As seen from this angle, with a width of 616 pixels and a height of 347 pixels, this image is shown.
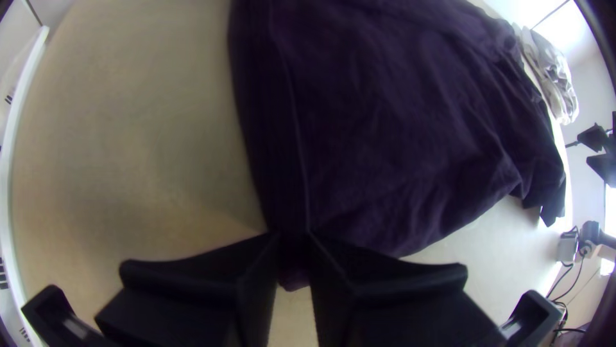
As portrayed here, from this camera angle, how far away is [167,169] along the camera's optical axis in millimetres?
115

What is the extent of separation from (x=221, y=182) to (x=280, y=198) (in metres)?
0.035

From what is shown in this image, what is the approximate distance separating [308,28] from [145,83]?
125 mm

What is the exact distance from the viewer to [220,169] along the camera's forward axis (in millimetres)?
120

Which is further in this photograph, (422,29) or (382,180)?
(422,29)

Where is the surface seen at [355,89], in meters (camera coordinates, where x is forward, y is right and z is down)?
(0.135, 0.042, -0.059)

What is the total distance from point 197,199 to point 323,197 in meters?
0.071

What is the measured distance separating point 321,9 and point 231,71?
0.304ft

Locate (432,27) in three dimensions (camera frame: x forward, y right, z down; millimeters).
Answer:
(164, 153, -165)

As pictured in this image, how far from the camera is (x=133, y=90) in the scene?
0.118 m

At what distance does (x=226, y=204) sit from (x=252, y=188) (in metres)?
0.017

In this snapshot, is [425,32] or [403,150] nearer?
[403,150]

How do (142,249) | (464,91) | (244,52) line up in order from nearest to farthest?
(142,249), (244,52), (464,91)

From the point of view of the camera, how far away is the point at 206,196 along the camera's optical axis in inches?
4.60

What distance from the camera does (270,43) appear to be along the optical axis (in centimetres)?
13.1

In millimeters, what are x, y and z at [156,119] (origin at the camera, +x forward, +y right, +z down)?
(118, -87, -37)

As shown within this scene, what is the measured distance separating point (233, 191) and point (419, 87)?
16.0 centimetres

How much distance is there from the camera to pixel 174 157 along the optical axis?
4.60 inches

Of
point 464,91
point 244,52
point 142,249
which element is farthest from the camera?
point 464,91

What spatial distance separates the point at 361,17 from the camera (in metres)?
0.147

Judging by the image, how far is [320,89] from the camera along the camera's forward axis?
132 mm

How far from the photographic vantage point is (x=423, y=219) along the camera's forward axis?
0.133m

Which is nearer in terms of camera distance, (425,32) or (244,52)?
(244,52)
